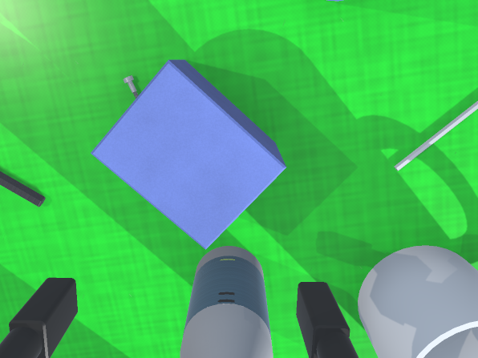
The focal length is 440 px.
the bolt offset left or right of the jaws ... 42 millimetres left
L/R of the driver bit near (3, 179) w.r.t. gripper ... left
fingertips to the bottle ... 14 millimetres right / 44 millimetres down / 62 millimetres forward
the driver bit near (437, 136) L/R of the jaws ... right
pre-approach fingertip alignment for the mug ... 113 millimetres right / 50 millimetres down
gripper approach distance the bolt ... 136 millimetres
